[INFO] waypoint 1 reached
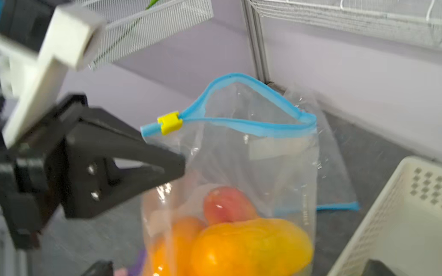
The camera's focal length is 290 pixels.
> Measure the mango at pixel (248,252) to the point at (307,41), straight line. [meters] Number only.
0.593
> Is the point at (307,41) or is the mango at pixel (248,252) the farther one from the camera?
point at (307,41)
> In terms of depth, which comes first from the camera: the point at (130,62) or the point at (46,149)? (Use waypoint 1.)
point at (46,149)
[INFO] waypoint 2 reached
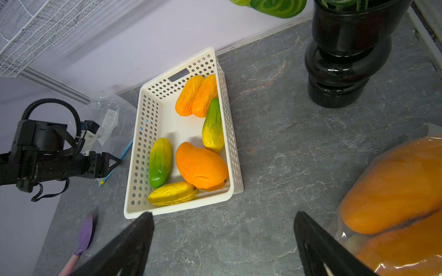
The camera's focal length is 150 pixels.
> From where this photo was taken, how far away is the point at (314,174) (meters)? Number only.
0.273
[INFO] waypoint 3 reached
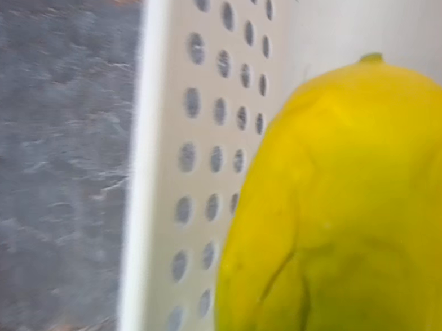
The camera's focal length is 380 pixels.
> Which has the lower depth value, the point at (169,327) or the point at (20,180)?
point at (169,327)
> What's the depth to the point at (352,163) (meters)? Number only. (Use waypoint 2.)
0.255
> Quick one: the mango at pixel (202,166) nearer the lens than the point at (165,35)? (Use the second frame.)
Yes
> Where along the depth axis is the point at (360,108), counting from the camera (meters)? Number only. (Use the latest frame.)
0.064
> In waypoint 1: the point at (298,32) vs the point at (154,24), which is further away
point at (298,32)
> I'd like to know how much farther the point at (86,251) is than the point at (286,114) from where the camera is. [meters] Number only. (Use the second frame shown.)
0.123
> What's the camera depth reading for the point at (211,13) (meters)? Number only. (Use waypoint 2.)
0.407
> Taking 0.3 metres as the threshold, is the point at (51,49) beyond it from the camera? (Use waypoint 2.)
Yes
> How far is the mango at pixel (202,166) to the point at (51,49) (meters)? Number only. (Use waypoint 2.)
0.684
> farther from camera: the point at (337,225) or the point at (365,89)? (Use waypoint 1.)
point at (365,89)
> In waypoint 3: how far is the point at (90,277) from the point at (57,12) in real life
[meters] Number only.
0.134
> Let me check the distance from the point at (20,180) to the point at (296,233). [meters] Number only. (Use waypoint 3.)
0.215
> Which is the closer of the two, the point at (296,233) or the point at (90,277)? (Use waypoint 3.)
point at (296,233)
